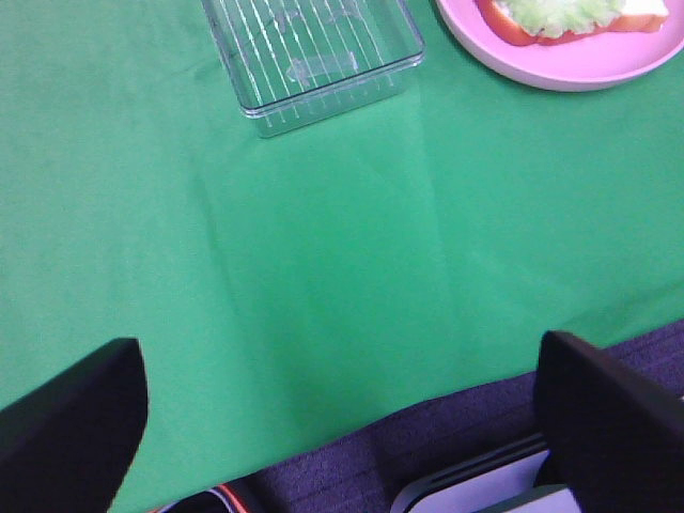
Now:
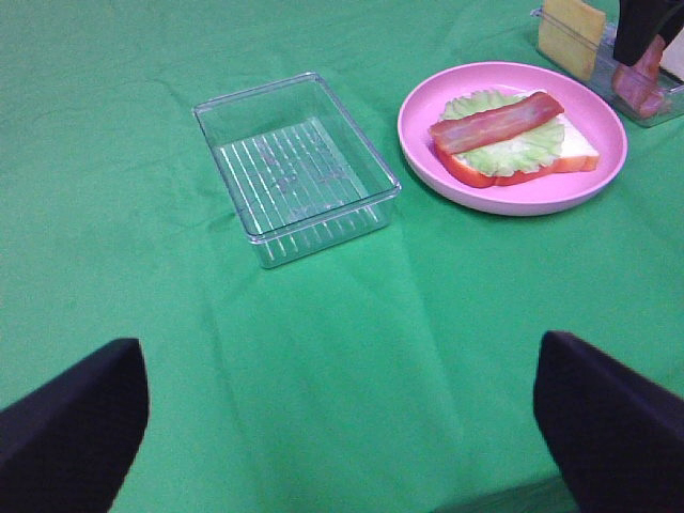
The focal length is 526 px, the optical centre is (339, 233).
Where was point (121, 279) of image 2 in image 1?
[99, 135]
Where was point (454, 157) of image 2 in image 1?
[495, 4]
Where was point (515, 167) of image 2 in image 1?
[566, 25]
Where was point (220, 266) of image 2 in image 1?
[211, 128]
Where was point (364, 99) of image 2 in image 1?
out of view
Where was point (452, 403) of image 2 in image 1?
[451, 301]
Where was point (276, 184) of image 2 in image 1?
[274, 20]
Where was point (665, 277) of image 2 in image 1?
out of view
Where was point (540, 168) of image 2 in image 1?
[594, 28]
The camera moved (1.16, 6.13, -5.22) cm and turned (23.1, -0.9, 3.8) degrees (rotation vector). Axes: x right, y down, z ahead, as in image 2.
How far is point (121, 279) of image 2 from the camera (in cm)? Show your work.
Match in image 1: (99, 135)
Lens distortion: small
Corrected for the turn = (99, 135) rotated by (-23.1, 0.9, -3.8) degrees = (107, 366)
Shift in y = 366 - 279 = 87 px
Pixels from centre = 366 - 233 = 133 px
Depth = (focal length × move down - pixels from centre × move ahead) / shift = (526 × 6.13 - 133 × (-5.22)) / 87 = (3224.38 - (-694.26)) / 87 = 3918.64 / 87 = 45.0 cm
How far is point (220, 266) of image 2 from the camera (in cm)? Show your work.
Match in image 1: (211, 128)
Lens distortion: small
Corrected for the turn = (211, 128) rotated by (-23.1, 0.9, -3.8) degrees = (220, 351)
Shift in y = 351 - 266 = 85 px
Pixels from centre = 351 - 233 = 118 px
Depth = (focal length × move down - pixels from centre × move ahead) / shift = (526 × 6.13 - 118 × (-5.22)) / 85 = (3224.38 - (-615.96)) / 85 = 3840.34 / 85 = 45.2 cm
